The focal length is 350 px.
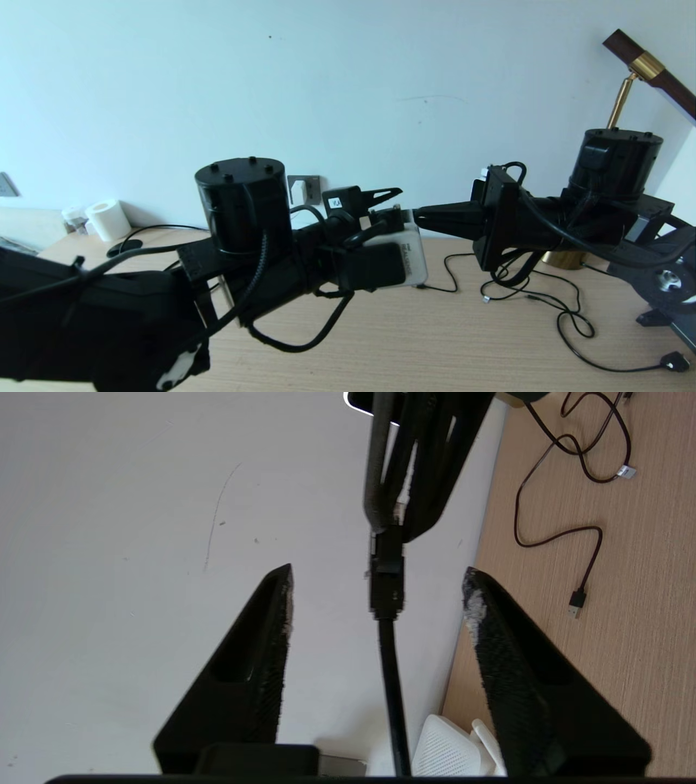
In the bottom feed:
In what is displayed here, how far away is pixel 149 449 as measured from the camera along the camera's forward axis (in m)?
0.44

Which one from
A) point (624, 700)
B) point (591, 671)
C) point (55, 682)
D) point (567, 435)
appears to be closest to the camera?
point (624, 700)

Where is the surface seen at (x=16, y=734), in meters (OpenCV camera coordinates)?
(-0.363, 0.156, 0.383)

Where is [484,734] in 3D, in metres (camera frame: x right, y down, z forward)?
(0.161, 0.170, 0.418)

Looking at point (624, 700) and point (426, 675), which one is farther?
point (426, 675)

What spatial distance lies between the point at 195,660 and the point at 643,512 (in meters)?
0.52

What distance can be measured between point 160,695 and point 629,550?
1.783ft

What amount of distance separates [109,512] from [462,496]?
0.50 metres

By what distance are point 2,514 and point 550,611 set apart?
24.88 inches

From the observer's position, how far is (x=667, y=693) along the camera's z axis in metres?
0.29

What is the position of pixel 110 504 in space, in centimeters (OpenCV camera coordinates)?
(-28.7, -10.5, 42.2)

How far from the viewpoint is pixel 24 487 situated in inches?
15.62

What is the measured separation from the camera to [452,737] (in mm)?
456

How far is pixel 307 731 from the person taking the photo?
47.8 cm

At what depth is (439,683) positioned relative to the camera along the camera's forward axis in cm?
54.8

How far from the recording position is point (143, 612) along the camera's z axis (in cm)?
42.6

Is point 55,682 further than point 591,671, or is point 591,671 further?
point 55,682

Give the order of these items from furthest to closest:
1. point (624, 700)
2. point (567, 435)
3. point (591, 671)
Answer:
point (567, 435)
point (591, 671)
point (624, 700)

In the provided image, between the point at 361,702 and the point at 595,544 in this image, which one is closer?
the point at 595,544

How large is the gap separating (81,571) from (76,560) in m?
0.01

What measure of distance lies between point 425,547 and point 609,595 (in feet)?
0.84

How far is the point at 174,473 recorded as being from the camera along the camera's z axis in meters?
0.45

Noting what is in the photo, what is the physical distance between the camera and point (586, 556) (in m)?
0.39
